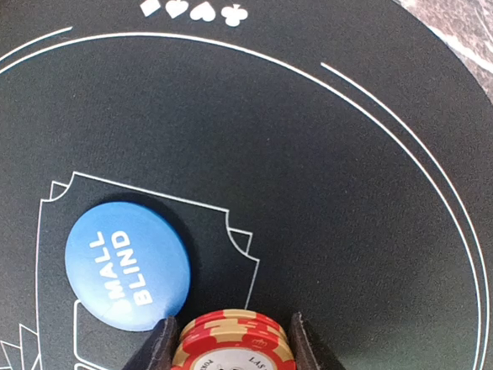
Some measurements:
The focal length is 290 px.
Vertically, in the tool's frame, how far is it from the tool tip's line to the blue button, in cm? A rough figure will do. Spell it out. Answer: Up: two centimetres
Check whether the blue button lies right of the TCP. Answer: No
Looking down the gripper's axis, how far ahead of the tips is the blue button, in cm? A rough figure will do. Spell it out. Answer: One centimetre
